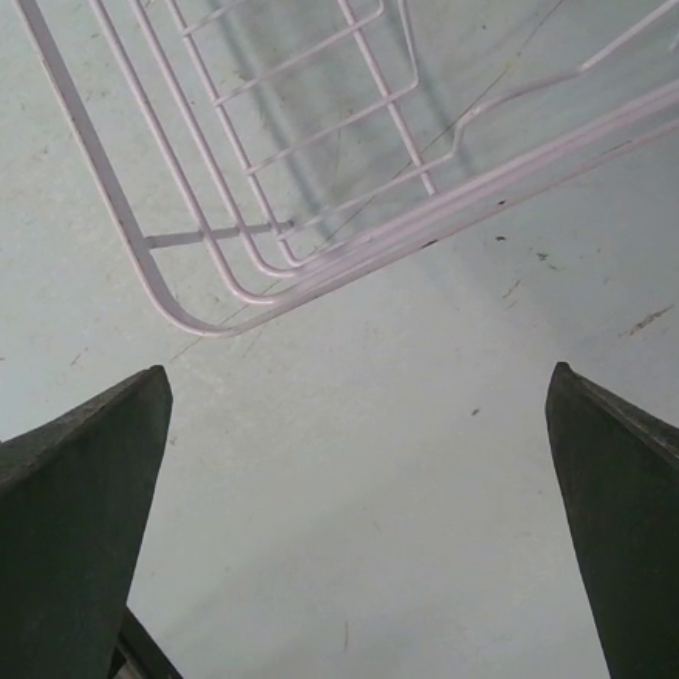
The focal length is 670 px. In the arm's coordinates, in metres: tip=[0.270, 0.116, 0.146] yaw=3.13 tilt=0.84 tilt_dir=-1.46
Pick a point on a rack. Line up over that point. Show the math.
Rack: at (291, 231)
Going straight down, the gripper lands at: (401, 327)
Gap right in the image ≈ -0.045 m
Gap up in the image ≈ 0.041 m
Image right, in the arm's axes = (cos(yaw), sin(yaw)) = (cos(3.13), sin(3.13)) = (-1.000, 0.012)
Image up, in the arm's axes = (-sin(yaw), cos(yaw)) = (-0.012, -1.000)
Move = gap right * image right + gap up * image up = -0.045 * (-1.000, 0.012) + 0.041 * (-0.012, -1.000) = (0.045, -0.042) m
Target = tip + move = (0.270, 0.116) + (0.045, -0.042) = (0.315, 0.074) m
Distance to move = sqrt(0.045^2 + (-0.042)^2) = 0.062 m
Already lined up (within 0.02 m)? 0.062 >= 0.02, so no
